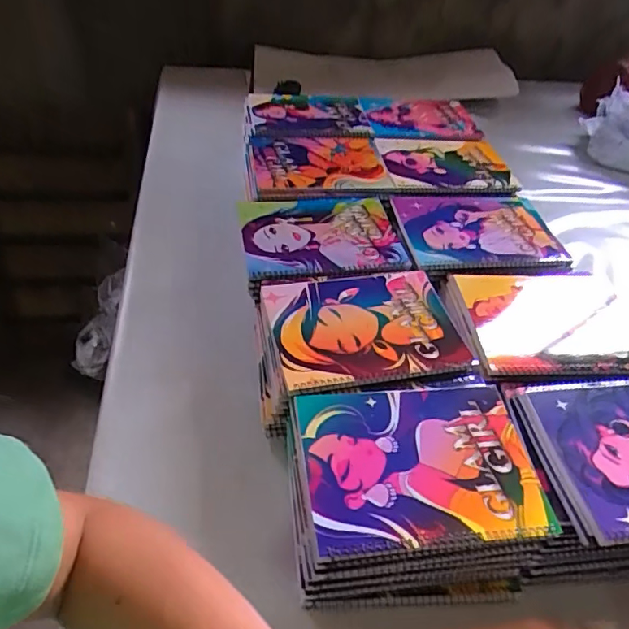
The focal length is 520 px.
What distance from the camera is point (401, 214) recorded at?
71.1 centimetres

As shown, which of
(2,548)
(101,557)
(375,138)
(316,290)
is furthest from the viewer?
(375,138)

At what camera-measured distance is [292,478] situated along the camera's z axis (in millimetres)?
480

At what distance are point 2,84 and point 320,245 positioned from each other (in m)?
1.050

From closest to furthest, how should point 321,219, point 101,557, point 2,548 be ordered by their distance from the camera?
point 2,548
point 101,557
point 321,219

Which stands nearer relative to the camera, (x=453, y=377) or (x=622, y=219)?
(x=453, y=377)

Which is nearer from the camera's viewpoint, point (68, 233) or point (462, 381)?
point (462, 381)

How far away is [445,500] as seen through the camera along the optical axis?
16.78 inches

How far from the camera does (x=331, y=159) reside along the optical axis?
77.3cm

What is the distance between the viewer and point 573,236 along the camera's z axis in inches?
33.96

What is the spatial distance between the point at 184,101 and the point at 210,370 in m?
0.814

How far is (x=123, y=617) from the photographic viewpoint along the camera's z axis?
0.255 meters

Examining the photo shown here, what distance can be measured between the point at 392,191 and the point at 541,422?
39.3 centimetres

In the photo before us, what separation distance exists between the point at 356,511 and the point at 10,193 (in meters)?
1.307

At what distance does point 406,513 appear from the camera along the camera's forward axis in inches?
16.26

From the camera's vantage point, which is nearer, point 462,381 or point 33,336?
point 462,381

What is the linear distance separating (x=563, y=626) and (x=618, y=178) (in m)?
0.846

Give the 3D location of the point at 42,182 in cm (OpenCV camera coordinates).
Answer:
(-69.0, -33.5, 132.2)

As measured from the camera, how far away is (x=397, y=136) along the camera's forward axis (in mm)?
850

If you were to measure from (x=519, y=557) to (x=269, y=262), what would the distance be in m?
0.389

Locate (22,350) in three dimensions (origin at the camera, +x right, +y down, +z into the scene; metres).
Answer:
(-0.813, 0.101, 1.450)

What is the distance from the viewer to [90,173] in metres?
1.314

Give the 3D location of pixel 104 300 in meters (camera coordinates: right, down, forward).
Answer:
(-0.535, -0.036, 1.327)
